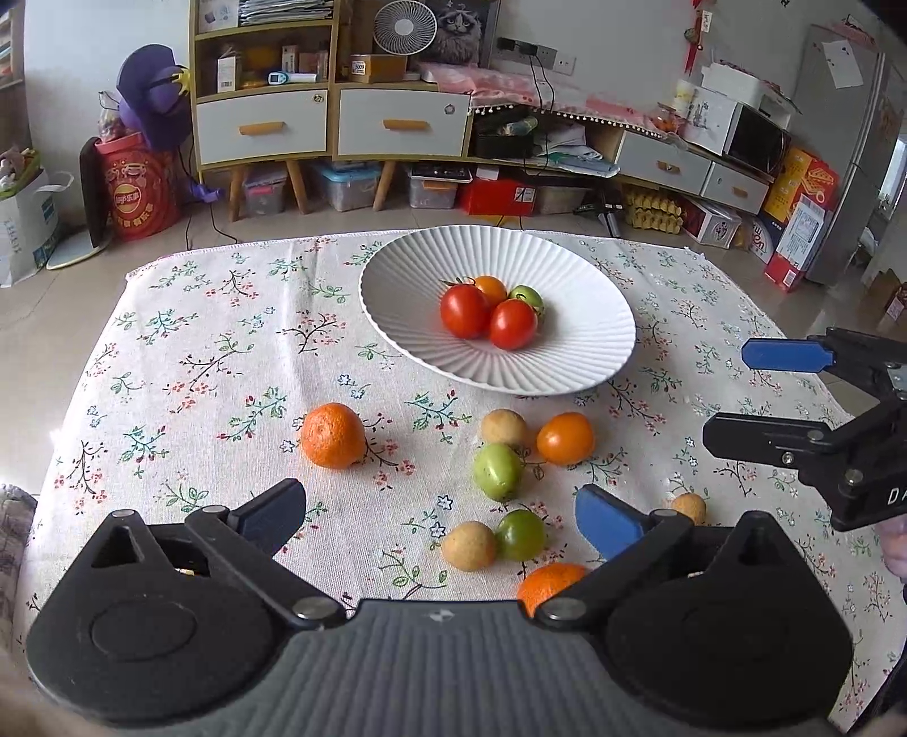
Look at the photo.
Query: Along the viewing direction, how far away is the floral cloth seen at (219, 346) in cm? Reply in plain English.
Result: 28.9cm from the camera.
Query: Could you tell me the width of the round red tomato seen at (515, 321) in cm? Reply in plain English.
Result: It's about 3.4cm across.
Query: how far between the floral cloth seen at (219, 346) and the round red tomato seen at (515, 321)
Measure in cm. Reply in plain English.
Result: Roughly 22.1cm.
